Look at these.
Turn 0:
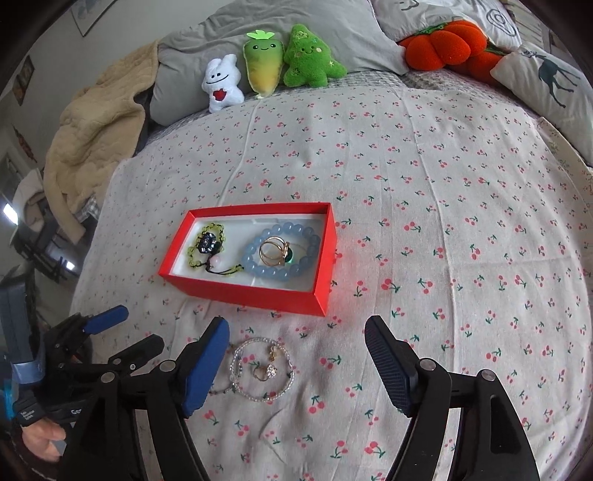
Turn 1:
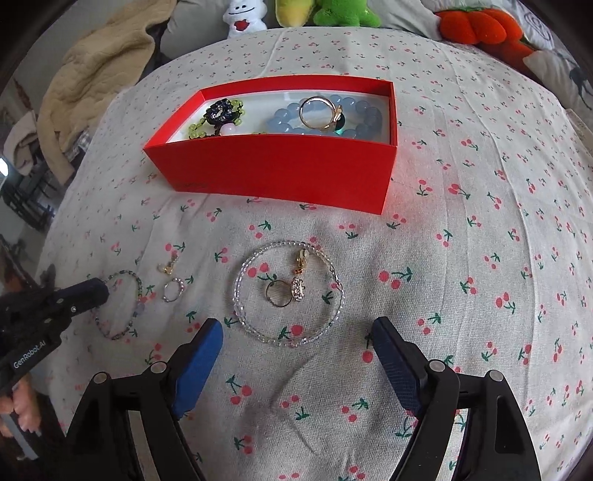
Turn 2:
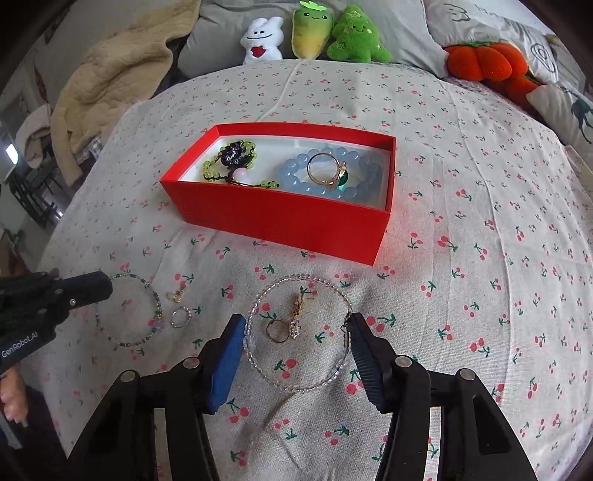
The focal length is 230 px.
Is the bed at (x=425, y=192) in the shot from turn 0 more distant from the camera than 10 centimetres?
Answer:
Yes.
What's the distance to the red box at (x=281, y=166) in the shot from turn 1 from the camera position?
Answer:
12.4 centimetres.
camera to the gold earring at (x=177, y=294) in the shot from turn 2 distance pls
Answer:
16.4 centimetres.
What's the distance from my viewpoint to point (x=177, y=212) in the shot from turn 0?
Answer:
34.6 centimetres.
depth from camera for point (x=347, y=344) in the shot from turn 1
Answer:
10.9 centimetres.
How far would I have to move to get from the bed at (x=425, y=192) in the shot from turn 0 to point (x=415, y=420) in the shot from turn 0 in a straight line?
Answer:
26.3 centimetres.
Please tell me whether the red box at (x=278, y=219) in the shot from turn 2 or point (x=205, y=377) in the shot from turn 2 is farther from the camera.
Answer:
The red box at (x=278, y=219) in the shot from turn 2.
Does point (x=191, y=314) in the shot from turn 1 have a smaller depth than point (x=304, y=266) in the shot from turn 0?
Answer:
Yes.
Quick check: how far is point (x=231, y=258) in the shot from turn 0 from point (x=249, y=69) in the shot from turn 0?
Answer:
54.7 centimetres.
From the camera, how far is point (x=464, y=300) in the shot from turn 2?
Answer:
13.1 centimetres.
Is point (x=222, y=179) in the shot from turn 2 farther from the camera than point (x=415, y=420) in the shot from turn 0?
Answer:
Yes.
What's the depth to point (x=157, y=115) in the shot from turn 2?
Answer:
38.7 centimetres.
